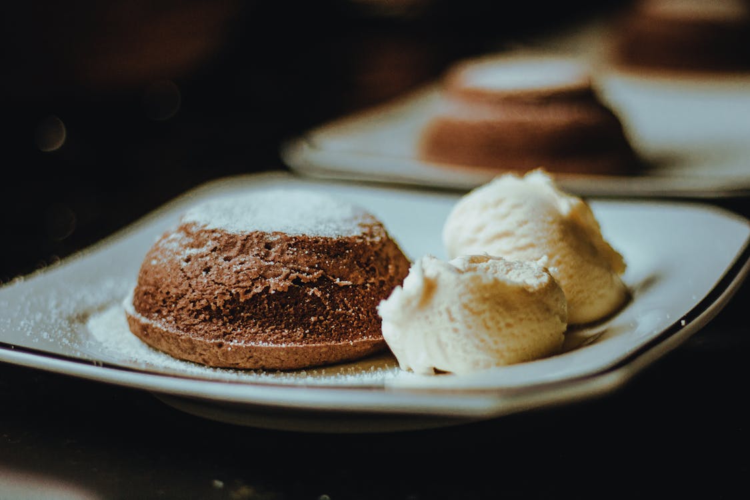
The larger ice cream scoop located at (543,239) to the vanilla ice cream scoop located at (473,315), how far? 4.8 cm
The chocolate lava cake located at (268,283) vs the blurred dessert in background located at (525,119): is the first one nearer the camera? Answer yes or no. yes
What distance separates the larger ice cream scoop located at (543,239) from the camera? 34.1 cm
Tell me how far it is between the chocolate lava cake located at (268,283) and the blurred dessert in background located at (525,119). 22.6 cm
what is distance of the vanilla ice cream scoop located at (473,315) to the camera 30.2 cm
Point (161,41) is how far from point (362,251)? 26.0 cm
